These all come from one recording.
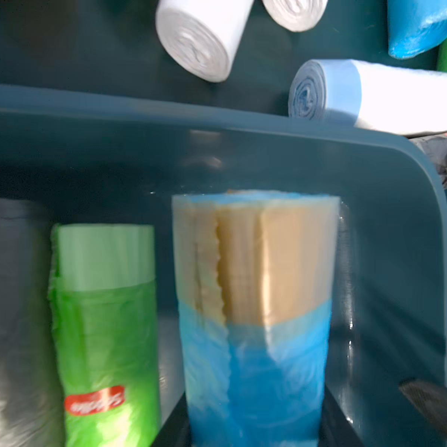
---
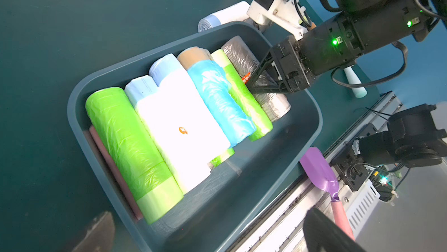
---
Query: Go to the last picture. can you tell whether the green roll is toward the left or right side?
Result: left
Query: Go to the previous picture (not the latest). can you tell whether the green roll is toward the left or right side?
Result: left
